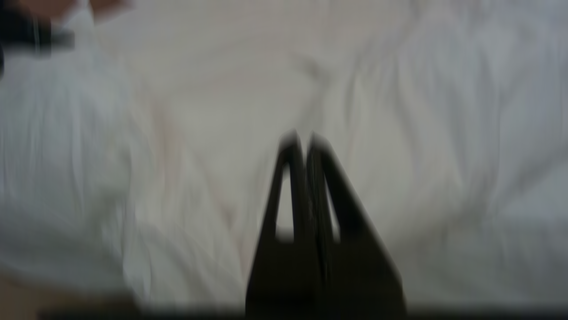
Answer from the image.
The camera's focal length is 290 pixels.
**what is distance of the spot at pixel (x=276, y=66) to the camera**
58.4 cm

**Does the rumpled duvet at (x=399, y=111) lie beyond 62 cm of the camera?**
no

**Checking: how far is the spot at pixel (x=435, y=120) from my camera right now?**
35.9 cm

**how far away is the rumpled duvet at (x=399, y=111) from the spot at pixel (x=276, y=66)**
30.2 cm

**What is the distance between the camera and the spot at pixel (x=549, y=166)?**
36.6 cm

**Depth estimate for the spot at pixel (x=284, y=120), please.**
43.8 cm

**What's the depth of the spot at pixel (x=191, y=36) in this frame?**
79.2 cm

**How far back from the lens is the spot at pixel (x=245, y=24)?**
87.4 cm

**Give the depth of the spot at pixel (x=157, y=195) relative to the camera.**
33.4 cm

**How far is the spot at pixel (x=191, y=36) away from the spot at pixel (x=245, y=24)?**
17.7 cm

